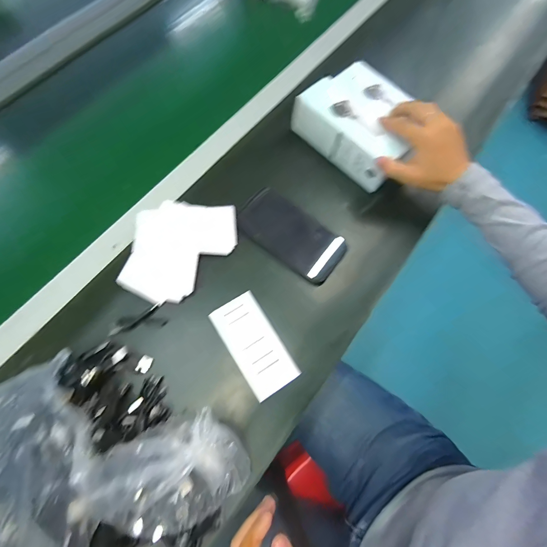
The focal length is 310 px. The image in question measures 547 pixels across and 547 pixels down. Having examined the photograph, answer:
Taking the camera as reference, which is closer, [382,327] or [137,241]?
[137,241]

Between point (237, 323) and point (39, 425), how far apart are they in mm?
207

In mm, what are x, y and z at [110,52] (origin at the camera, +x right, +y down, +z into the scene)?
(-355, -481, 678)

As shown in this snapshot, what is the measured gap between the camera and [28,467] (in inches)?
9.67

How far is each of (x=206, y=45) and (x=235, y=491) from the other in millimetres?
798

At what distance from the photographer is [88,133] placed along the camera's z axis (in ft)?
2.320

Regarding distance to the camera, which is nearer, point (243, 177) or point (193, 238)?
point (193, 238)

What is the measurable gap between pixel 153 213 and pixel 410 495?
0.499 metres

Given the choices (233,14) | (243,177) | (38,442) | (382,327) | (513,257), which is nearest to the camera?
(38,442)

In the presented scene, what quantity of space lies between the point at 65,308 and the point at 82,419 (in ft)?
0.455

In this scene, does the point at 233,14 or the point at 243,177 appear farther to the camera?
the point at 233,14

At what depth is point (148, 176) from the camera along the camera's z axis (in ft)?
2.522

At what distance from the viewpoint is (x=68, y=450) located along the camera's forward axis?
0.269 meters

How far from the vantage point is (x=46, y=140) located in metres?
0.680

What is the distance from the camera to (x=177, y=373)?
1.203ft

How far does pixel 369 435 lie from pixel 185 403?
30.8 cm

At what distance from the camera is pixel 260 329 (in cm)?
38.2

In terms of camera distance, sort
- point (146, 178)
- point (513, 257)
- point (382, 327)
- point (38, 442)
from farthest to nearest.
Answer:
1. point (146, 178)
2. point (382, 327)
3. point (513, 257)
4. point (38, 442)

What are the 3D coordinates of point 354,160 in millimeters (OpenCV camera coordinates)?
(115, -160, 442)

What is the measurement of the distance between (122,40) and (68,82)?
149 mm

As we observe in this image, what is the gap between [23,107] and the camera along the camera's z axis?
0.658m

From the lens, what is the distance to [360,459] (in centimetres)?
48.5

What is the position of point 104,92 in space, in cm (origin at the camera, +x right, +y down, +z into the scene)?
(-37.8, -40.4, 69.6)
